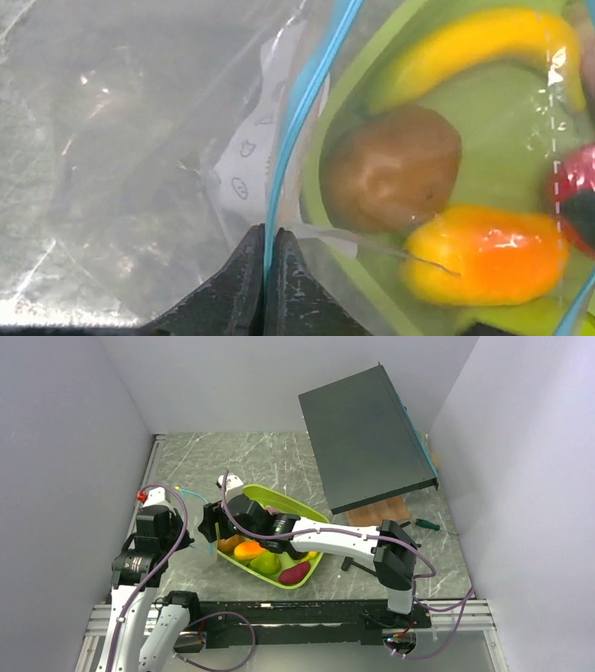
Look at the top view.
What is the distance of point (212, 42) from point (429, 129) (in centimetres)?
14.3

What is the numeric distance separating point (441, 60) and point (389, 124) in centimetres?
5.4

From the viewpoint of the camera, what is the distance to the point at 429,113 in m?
0.32

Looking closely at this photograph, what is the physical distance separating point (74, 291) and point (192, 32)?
0.563 feet

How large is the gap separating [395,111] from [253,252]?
0.22m

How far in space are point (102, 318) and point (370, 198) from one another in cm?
17.5

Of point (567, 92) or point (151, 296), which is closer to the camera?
point (151, 296)

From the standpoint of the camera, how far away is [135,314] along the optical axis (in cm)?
32.0

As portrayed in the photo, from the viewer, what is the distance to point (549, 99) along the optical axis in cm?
35.9

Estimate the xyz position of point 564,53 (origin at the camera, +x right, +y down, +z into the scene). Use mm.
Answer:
(175, -75, 346)

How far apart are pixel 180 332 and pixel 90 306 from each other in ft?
0.88

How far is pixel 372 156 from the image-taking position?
0.978 feet

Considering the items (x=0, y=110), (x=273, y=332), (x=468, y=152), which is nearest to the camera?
(x=273, y=332)

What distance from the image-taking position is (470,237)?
0.31 meters

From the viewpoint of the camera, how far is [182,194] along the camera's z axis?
12.82 inches

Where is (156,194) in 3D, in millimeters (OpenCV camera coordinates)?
(-86, 16, 322)

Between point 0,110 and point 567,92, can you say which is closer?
point 0,110

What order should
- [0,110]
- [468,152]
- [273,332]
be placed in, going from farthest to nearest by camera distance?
[468,152] → [0,110] → [273,332]

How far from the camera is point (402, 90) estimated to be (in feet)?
1.07

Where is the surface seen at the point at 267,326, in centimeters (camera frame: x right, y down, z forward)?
(-0.5, 2.5, 8.3)

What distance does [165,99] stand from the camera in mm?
324

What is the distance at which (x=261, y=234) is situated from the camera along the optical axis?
13.3cm

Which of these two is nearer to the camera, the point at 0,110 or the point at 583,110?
the point at 0,110
